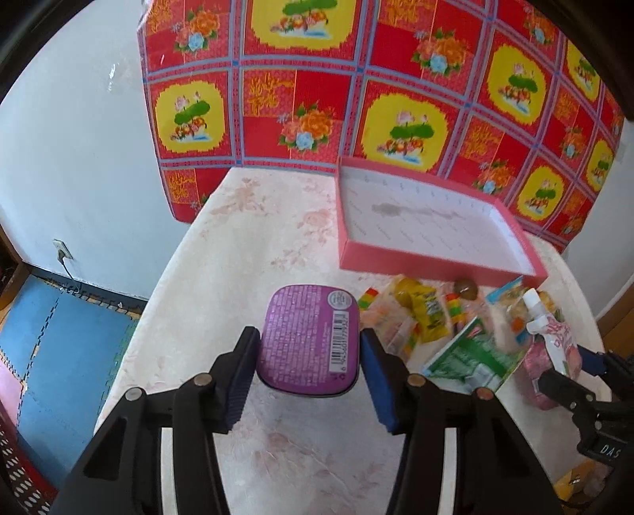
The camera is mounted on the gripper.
Q1. Which one is more in the foreground, the point at <249, 472> or the point at <236, 132>?
A1. The point at <249, 472>

Q2. I want to know how far the point at <329, 341> is from the camera. I need it in centimetres.
A2. 11.2 centimeters

Q3. Between the point at <115, 337> and the point at <220, 418>, which is further from where the shot was taken?
A3. The point at <115, 337>

Q4. What's the camera depth reading for the point at <370, 313>? I need it in centimetres.
A4. 16.1 centimeters

